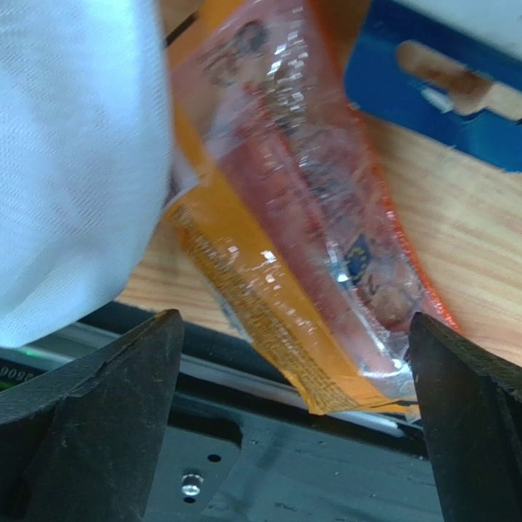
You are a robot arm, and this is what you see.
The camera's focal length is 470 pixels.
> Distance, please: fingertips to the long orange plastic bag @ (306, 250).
approx. 36 mm
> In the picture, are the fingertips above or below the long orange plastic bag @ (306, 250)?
below
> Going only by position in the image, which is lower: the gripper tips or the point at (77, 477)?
the point at (77, 477)
